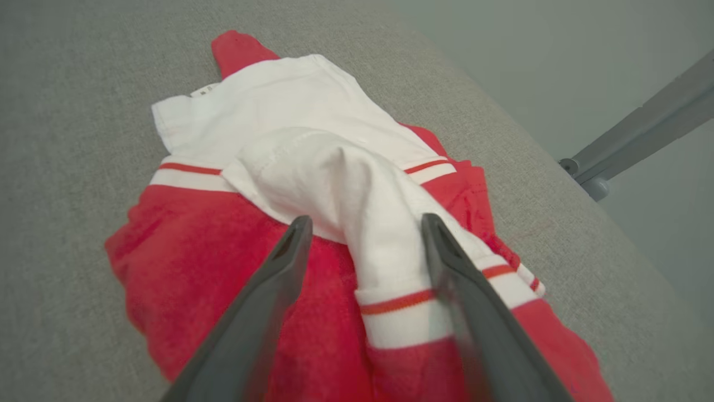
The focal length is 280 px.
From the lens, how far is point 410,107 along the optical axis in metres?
0.229

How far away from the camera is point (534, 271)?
0.176 m

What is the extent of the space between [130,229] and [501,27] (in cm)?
62.9

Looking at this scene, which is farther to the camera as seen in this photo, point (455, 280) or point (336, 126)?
point (336, 126)

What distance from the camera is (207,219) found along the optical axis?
0.120 meters

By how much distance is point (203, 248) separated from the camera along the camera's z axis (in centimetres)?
11.5

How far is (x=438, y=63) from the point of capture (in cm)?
29.1

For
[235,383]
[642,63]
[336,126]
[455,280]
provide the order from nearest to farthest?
[235,383] < [455,280] < [336,126] < [642,63]

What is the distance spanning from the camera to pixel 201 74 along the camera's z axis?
0.629 feet

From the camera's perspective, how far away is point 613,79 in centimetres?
40.8

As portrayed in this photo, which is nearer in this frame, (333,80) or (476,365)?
(476,365)

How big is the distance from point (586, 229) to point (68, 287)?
335 millimetres

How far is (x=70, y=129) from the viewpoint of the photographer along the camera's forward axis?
0.504 ft

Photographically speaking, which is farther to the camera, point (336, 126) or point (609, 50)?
point (609, 50)

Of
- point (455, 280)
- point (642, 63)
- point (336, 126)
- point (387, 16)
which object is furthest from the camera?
point (642, 63)

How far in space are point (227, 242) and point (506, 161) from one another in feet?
0.718

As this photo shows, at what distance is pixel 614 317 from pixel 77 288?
30.7cm

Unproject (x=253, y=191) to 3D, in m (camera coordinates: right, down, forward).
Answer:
(-0.047, -0.004, 0.125)

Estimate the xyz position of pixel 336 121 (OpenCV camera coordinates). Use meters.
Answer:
(-0.012, -0.049, 0.173)

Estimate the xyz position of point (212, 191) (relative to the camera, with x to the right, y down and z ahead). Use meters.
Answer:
(-0.066, -0.004, 0.127)

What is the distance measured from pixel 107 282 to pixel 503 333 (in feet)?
0.522

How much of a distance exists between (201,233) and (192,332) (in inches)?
1.52

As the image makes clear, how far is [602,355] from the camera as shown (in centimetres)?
15.9
